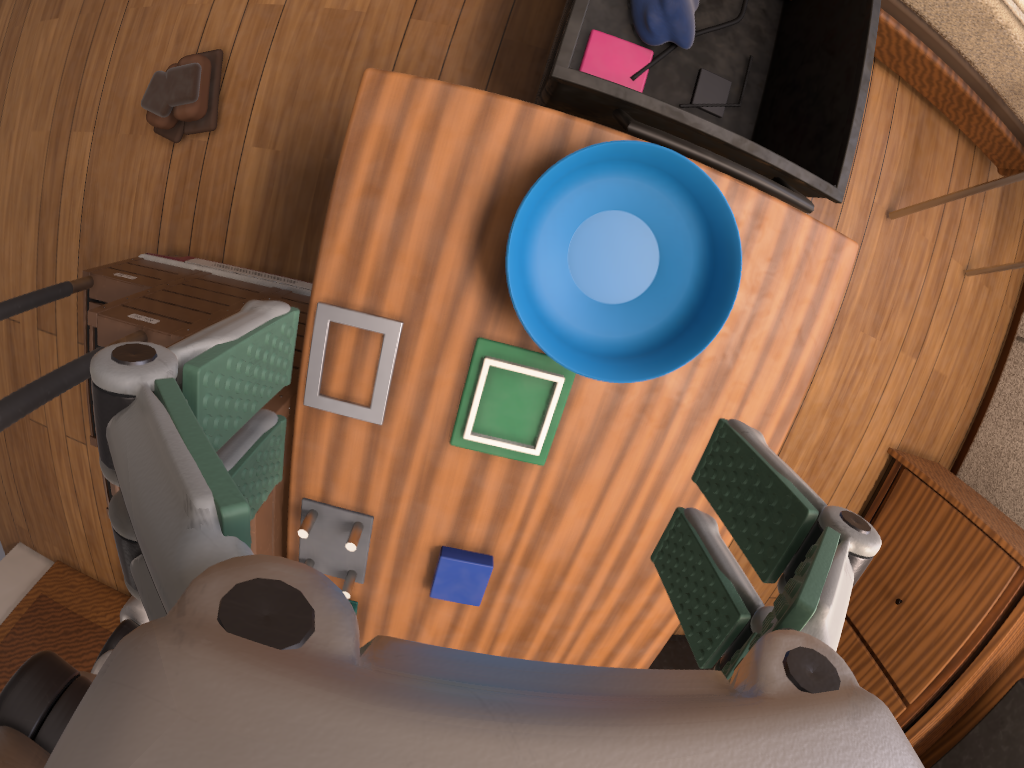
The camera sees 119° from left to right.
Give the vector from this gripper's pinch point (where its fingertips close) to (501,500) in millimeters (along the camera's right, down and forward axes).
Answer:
(-10, 145, 547)

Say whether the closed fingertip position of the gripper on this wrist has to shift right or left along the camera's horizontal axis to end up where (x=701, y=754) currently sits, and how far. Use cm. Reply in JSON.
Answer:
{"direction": "right", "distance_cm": 1.9}

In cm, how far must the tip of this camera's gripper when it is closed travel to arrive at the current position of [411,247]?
47.1

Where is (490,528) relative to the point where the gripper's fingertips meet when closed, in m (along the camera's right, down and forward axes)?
(-0.027, 0.191, 0.563)

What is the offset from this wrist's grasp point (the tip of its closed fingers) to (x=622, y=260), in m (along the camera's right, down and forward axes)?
(0.134, -0.163, 0.431)

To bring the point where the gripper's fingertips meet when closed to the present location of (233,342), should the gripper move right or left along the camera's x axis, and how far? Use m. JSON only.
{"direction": "left", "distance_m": 0.048}

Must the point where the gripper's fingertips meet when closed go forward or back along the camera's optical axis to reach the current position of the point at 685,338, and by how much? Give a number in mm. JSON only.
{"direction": "forward", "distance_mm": 419}

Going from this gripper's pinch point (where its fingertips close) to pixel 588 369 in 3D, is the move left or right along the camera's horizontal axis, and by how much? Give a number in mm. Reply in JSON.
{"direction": "right", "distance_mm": 88}

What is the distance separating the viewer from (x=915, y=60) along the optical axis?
90.9 cm

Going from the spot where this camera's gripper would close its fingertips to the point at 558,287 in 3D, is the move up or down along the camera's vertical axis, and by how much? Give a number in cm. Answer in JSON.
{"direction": "up", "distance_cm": 12.9}

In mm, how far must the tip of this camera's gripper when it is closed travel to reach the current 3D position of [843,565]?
87

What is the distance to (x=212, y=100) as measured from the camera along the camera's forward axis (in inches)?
42.15

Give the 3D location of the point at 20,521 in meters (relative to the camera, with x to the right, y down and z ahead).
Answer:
(-2.594, 0.726, 1.597)

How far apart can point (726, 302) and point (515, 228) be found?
249mm

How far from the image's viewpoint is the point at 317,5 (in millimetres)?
1023

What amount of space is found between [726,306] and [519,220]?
24.8cm

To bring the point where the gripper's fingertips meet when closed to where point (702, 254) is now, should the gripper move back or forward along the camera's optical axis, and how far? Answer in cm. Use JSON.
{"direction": "forward", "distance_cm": 40.9}

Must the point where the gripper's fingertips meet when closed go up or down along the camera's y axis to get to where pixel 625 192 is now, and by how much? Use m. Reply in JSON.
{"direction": "up", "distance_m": 0.235}

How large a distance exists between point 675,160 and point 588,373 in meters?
0.249

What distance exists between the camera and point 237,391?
8.6cm
